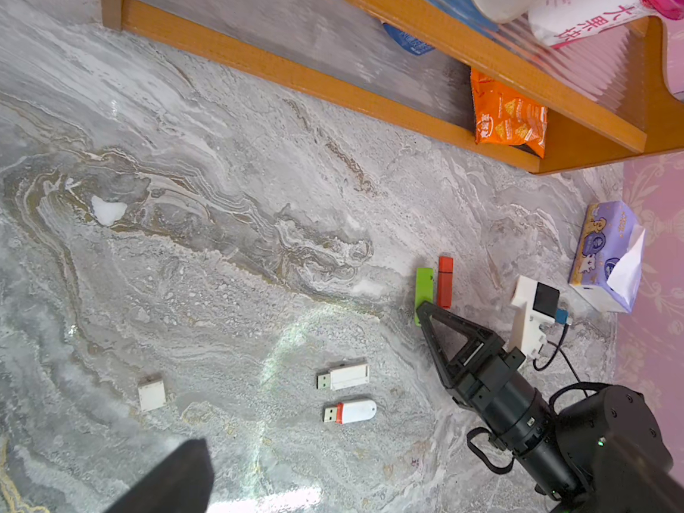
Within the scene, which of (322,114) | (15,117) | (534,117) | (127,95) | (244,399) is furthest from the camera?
(534,117)

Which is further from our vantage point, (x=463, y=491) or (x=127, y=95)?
(x=463, y=491)

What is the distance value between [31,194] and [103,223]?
0.04 metres

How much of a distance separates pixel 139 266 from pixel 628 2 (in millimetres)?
387

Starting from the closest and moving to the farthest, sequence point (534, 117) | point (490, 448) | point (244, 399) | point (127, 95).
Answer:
point (127, 95), point (244, 399), point (534, 117), point (490, 448)

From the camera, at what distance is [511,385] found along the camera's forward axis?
1.167 ft

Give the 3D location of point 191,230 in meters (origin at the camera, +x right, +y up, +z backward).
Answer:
(-0.115, 0.021, -0.340)

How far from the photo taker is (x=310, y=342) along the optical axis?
1.264 feet

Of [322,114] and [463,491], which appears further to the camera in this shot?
[463,491]

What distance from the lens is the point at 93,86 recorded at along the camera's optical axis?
12.21 inches

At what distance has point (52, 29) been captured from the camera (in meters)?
0.30

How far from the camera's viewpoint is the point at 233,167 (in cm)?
35.3

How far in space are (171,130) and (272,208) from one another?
0.10 metres

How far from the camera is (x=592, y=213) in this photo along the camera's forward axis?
22.77 inches

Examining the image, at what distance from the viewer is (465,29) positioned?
0.26 metres

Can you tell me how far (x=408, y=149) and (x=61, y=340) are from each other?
331mm

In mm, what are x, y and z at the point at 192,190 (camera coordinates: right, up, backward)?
(-115, 51, -339)

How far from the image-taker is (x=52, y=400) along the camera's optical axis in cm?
30.6

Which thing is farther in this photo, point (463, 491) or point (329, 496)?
point (463, 491)

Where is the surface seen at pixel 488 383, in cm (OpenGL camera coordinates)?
(13.4, -10.7, -35.3)

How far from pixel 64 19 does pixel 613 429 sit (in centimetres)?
48.6

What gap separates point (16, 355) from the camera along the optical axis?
298 millimetres

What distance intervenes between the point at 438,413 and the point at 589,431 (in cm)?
18.0
